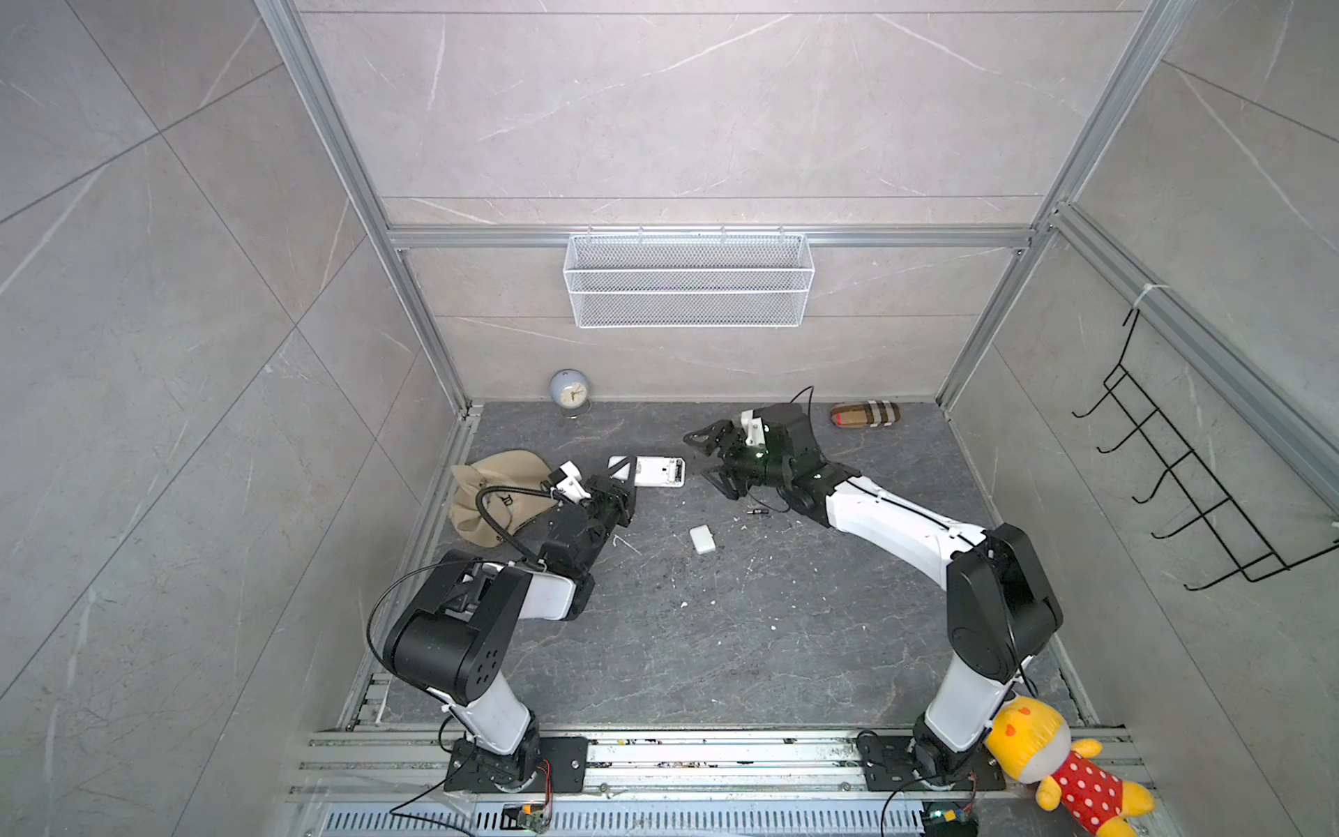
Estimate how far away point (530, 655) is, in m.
0.856
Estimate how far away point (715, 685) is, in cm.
82.5
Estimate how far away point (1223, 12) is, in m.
0.641
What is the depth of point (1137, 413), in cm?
76.0
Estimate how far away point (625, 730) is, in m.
0.797
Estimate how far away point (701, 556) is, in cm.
97.0
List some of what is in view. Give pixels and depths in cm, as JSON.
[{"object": "white battery cover", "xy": [703, 538], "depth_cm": 99.0}, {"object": "aluminium base rail", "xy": [766, 785], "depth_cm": 74.1}, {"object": "yellow plush toy", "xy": [1031, 738], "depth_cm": 70.9}, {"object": "white wire mesh basket", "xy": [609, 289], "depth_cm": 95.3}, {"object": "plaid striped slipper", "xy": [875, 413], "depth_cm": 116.2}, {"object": "small round grey clock", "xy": [569, 387], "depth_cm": 115.9}]
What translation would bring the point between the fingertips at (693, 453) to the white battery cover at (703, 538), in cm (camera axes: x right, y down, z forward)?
2.2, 16.8, 12.8
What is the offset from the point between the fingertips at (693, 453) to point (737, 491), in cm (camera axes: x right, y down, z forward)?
6.9, 5.9, -5.1
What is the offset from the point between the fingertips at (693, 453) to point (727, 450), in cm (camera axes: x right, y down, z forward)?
4.8, -0.6, -10.0
